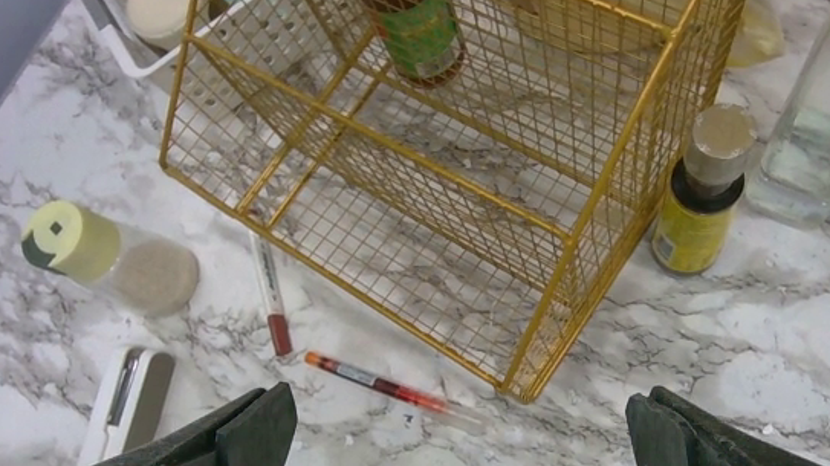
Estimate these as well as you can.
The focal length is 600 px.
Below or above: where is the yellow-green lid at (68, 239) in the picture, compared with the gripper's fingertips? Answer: In the picture, the yellow-green lid at (68, 239) is above the gripper's fingertips.
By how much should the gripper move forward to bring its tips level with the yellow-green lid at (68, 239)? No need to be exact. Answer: Close to 8 inches.
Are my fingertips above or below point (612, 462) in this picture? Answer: The fingertips appear above point (612, 462) in the picture.
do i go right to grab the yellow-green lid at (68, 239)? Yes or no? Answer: no
